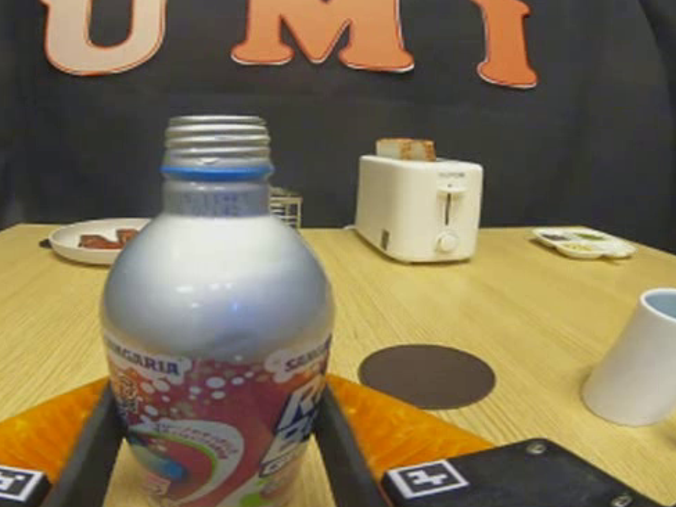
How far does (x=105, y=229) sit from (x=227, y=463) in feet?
1.790

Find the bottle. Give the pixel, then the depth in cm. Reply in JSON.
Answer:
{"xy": [216, 331], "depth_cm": 9.6}

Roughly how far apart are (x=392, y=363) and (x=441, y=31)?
71.7 cm

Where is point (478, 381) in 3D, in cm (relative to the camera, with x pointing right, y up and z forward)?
(9.3, -9.1, 26.8)

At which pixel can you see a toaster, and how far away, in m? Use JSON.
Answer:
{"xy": [419, 207], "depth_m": 0.516}

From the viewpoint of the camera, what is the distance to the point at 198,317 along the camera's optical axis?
95 mm

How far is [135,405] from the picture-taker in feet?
0.347

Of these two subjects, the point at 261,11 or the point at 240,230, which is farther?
the point at 261,11

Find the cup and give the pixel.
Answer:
(661, 356)

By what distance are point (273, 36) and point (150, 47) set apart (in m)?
0.221

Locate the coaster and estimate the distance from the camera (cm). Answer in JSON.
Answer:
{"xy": [427, 376], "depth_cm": 27.3}

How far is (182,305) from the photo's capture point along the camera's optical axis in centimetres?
9.5

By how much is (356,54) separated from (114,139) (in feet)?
1.531

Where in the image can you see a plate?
(69, 244)

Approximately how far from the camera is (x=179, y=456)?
0.362 feet

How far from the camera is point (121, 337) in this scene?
9.9 centimetres

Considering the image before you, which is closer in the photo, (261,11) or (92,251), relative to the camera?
(92,251)

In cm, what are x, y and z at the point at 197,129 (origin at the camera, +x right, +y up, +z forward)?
(-3.2, 3.4, 9.9)

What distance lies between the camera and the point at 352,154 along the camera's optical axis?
0.774 metres

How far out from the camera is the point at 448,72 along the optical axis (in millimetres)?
757

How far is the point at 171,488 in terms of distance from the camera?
0.119m

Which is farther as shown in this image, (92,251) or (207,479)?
(92,251)
